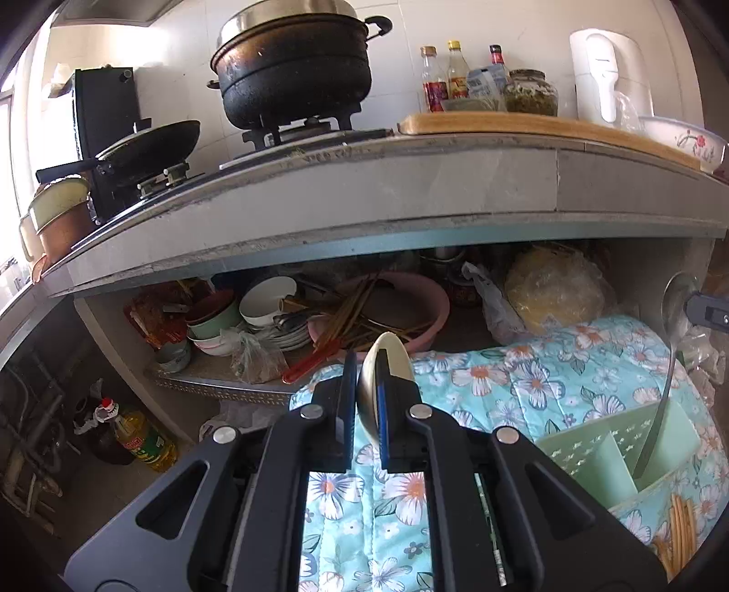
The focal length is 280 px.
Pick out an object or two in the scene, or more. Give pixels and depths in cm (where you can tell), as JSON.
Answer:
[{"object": "floral quilt", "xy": [524, 387], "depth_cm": 28.9}, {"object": "cream spoon", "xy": [398, 363]}, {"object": "table", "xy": [365, 191], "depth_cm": 22.0}]

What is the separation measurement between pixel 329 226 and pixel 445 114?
5.48 inches

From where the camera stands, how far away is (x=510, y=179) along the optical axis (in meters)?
0.20

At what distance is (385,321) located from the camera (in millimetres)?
526

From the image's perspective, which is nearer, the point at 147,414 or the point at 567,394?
the point at 567,394

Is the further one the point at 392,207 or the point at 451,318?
the point at 451,318

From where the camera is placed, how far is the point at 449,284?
65.1 cm

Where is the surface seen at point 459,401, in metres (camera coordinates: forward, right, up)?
(0.293, 0.108, -0.130)

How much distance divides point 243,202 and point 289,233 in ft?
0.18

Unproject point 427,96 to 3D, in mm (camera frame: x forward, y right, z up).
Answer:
(579, 156, 495)

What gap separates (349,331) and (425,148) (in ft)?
1.21

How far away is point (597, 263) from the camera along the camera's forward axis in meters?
0.53

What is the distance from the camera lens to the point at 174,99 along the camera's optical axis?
0.64m

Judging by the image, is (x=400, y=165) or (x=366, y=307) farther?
(x=366, y=307)

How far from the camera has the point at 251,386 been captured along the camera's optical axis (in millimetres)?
554

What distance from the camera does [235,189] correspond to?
228 mm

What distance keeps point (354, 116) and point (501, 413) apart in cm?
75.2

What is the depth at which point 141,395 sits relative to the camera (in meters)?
0.65
